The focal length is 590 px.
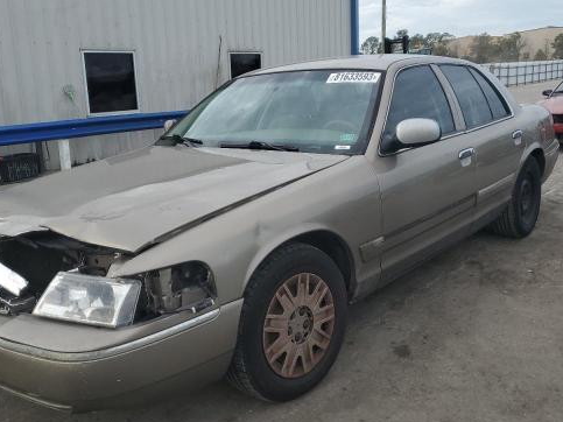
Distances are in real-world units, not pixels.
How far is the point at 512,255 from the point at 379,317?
1.70 meters

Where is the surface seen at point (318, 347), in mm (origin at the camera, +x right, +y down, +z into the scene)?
(182, 671, 2890)

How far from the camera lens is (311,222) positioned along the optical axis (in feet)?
9.10

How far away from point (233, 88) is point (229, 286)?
2201 mm

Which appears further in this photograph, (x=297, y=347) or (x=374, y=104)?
(x=374, y=104)

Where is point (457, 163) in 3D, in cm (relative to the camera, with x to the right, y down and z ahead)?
(115, -31, 389)

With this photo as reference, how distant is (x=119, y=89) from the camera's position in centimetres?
1015

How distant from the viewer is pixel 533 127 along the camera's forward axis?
5165 mm

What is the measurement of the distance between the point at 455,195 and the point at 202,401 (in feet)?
6.93

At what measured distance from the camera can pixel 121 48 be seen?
9.97 metres

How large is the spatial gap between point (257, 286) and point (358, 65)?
190 centimetres

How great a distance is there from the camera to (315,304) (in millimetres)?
2822

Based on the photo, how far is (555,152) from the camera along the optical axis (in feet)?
18.9

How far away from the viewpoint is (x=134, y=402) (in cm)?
223

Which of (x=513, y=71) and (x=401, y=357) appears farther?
(x=513, y=71)

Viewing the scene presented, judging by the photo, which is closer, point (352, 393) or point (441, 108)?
point (352, 393)

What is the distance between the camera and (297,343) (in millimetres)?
2768

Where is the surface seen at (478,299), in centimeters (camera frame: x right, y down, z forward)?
(132, 59, 400)

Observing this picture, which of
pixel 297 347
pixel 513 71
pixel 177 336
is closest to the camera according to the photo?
pixel 177 336

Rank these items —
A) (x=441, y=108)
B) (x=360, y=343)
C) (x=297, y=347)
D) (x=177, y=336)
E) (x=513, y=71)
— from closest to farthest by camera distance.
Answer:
1. (x=177, y=336)
2. (x=297, y=347)
3. (x=360, y=343)
4. (x=441, y=108)
5. (x=513, y=71)

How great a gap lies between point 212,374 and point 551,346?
200 cm

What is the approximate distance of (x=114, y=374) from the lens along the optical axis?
2.08 metres

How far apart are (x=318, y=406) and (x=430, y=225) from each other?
4.75 feet
